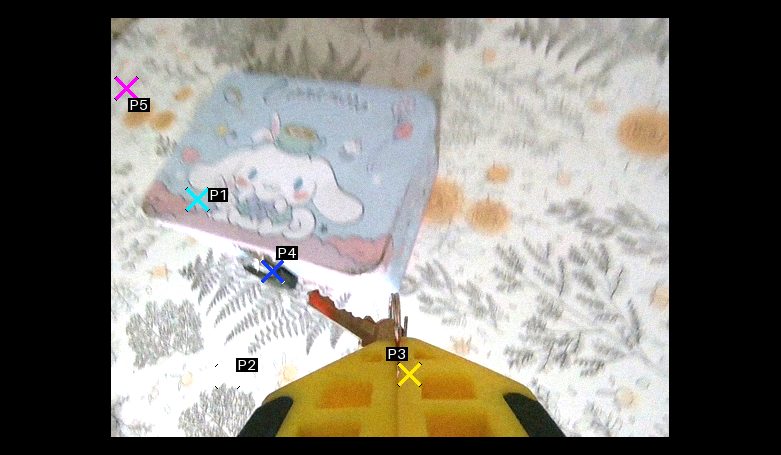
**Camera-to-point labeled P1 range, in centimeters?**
21.8

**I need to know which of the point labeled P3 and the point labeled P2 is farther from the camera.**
point labeled P2

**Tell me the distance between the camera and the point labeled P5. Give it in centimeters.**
40.8

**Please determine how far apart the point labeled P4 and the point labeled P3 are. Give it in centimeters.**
19.1

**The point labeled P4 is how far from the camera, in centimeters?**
24.0

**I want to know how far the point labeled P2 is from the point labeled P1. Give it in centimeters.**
12.9

